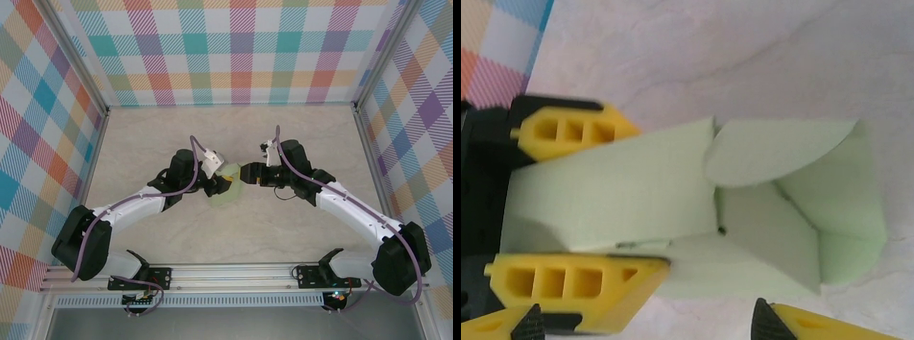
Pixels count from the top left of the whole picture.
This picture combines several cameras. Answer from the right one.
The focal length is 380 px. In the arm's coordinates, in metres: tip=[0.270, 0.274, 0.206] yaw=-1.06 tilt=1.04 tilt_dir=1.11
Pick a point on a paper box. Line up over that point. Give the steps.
Paper box: at (627, 195)
Spot straight below the gripper: (873, 314)
Gap right in the picture: about -0.023 m
Gap up in the picture: about 0.041 m
Picture right, in the arm's axes = (cos(yaw), sin(yaw)) = (cos(-1.06), sin(-1.06)) = (0.489, -0.872)
Picture up, in the arm's axes = (-sin(yaw), cos(yaw)) = (0.872, 0.489)
Move = gap right * picture right + gap up * picture up = -0.023 * (0.489, -0.872) + 0.041 * (0.872, 0.489) = (0.025, 0.040) m
Target = tip + move = (0.270, 0.274) + (0.025, 0.040) = (0.295, 0.314) m
Distance to move = sqrt(0.025^2 + 0.040^2) = 0.047 m
Lined up to begin with (within 0.02 m)? 0.047 >= 0.02, so no
